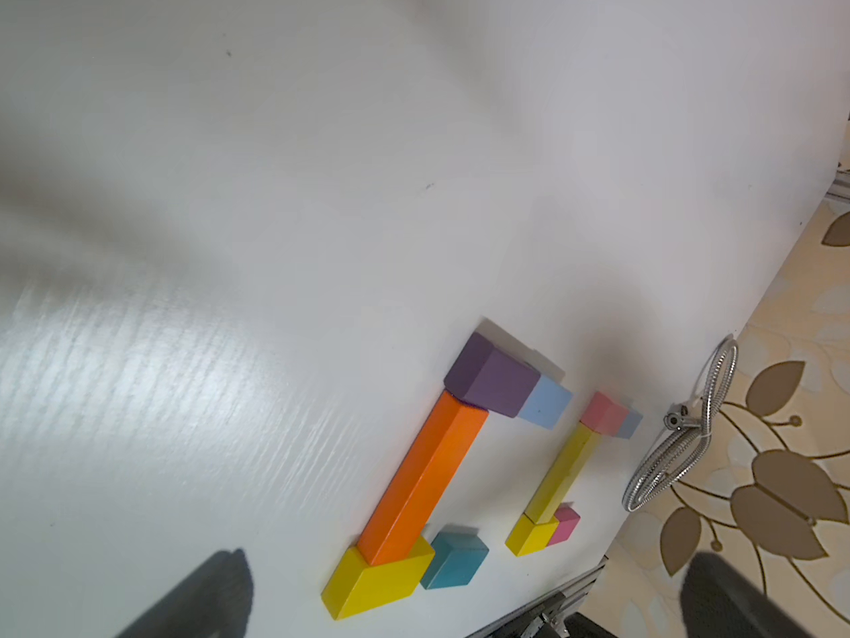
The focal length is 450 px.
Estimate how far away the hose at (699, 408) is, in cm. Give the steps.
Real size ≈ 26.9 cm
Endpoints: (648, 501), (736, 342)
Apparent size = √((736 - 648)² + (501 - 342)²) = 182 px
Depth = focal length · real size / apparent size = 450 · 26.9 / 182 = 66.5 cm
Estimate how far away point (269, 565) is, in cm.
19.3
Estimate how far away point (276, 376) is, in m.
0.154
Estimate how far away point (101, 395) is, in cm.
11.9
